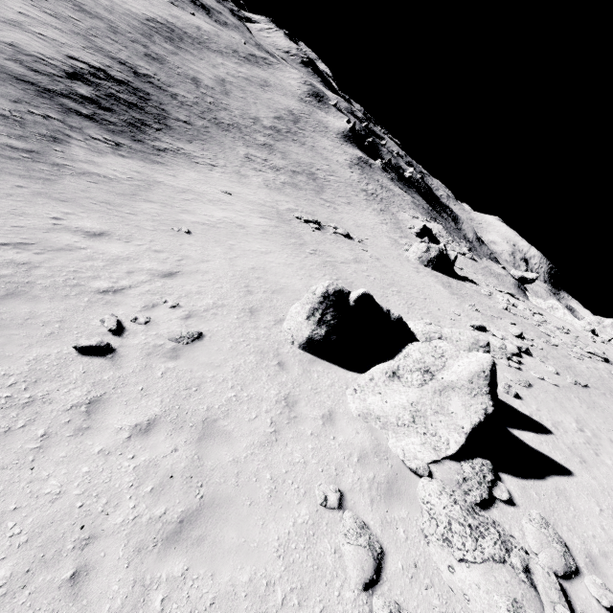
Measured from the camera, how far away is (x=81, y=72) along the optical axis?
26.4 metres

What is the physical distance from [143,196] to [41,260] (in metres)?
9.02

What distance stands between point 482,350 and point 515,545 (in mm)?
5177

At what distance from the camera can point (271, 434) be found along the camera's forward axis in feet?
22.7

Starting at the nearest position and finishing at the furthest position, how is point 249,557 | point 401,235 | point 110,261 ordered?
point 249,557 → point 110,261 → point 401,235

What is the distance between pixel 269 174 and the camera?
40000mm

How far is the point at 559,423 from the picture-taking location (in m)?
10.9

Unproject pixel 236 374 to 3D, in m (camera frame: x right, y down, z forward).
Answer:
(-1.86, 1.81, 8.10)

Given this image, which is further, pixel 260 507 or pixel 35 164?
pixel 35 164

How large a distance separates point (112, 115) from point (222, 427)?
28.8 meters

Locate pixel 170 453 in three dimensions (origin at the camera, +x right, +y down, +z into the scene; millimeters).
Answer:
(-2588, 2788, 5812)

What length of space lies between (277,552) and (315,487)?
1389 millimetres

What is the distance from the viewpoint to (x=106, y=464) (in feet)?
17.4

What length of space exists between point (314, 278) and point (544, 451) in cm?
1116

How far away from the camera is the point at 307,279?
1548cm

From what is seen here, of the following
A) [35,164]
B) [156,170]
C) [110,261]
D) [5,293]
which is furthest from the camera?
[156,170]

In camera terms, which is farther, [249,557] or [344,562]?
[344,562]

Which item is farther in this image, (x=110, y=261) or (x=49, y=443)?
(x=110, y=261)

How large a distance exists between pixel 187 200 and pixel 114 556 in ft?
61.7

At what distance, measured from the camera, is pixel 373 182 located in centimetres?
7075

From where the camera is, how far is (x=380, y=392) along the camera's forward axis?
8.78m

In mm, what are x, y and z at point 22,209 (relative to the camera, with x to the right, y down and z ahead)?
(-9852, -3373, 10633)

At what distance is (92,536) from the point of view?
4445 millimetres
